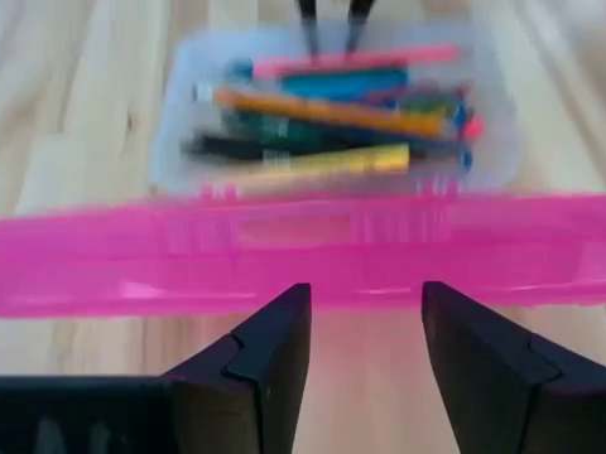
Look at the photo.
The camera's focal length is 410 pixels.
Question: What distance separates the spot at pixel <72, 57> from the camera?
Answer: About 359 millimeters

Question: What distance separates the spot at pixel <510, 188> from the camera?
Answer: About 247 millimeters

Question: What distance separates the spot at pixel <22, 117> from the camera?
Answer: About 331 millimeters

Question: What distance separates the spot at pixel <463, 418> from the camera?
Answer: About 79 millimeters

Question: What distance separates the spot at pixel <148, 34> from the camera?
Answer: About 362 millimeters

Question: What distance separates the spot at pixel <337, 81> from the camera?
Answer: About 291 millimeters

